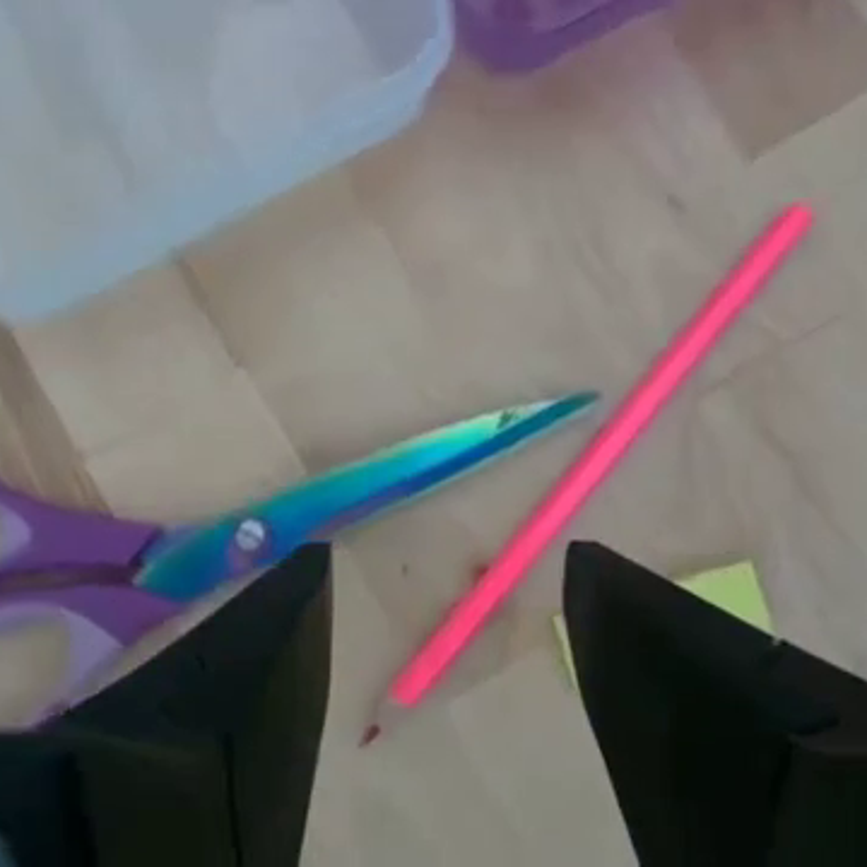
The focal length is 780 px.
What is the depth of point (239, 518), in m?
0.192
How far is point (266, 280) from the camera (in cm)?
20.0
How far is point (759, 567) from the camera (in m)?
0.198
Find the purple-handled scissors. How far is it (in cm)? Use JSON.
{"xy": [140, 567], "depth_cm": 19.3}
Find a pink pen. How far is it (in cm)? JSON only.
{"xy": [598, 458], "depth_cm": 19.7}
